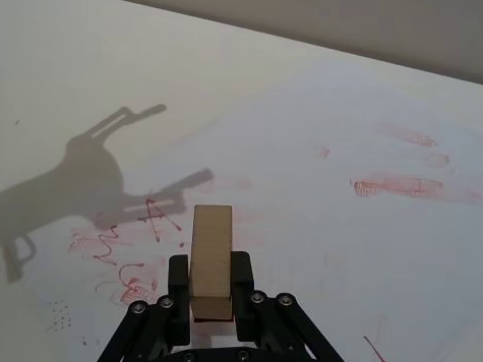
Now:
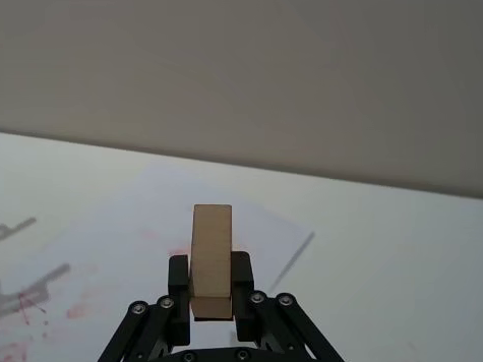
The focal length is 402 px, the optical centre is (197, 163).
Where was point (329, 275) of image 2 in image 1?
out of view
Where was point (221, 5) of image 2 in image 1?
out of view
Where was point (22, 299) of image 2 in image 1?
[151, 205]
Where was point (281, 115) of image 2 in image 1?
out of view
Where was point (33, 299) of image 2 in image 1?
[163, 208]
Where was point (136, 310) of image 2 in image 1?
on the gripper
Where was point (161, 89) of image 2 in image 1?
out of view
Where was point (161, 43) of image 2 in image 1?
out of view
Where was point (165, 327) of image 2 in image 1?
on the gripper
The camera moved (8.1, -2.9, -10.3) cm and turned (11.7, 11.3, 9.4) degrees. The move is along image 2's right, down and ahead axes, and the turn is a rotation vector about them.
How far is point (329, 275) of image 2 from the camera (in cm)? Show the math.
In image 1: out of view, so can't triangulate
Depth ≈ 33.7 cm
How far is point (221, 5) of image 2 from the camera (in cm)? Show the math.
In image 1: out of view, so can't triangulate
Depth ≈ 35.1 cm
